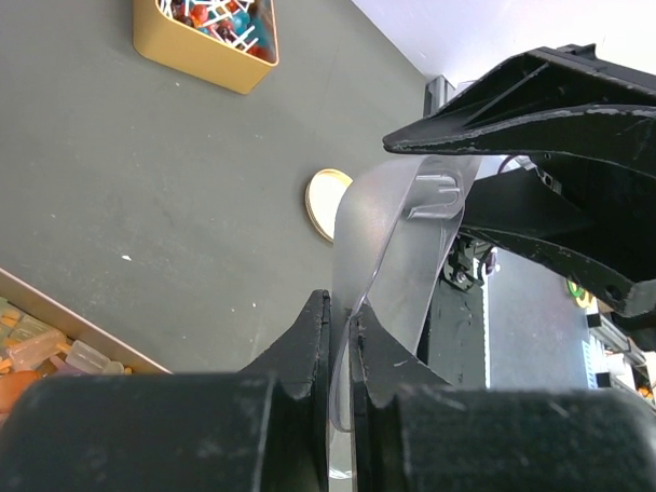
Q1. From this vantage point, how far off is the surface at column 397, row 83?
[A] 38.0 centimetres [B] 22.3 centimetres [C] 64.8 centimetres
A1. [C] 64.8 centimetres

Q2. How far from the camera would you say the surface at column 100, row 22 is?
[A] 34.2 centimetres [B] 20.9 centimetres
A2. [A] 34.2 centimetres

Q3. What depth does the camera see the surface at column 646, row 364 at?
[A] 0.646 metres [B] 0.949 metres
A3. [B] 0.949 metres

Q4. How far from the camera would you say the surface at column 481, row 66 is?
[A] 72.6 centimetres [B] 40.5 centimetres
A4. [A] 72.6 centimetres

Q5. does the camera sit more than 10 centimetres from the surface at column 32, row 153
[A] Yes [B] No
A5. [A] Yes

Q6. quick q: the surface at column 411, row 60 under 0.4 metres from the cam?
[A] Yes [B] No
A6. [B] No

